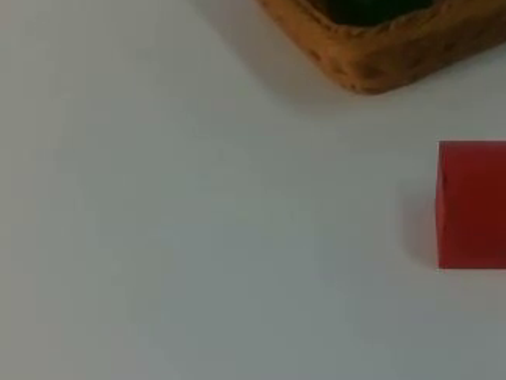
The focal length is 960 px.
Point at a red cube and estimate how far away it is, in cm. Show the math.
Pixel: (489, 200)
Edges: (489, 143), (489, 268)
Apparent size = 268 − 143 = 125 px
Actual size ≈ 6.5 cm
Depth = focal length × actual size / apparent size = 960 × 6.5 / 125 = 49.9 cm
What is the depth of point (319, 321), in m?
0.490
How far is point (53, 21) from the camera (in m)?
0.663
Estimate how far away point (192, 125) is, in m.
0.590
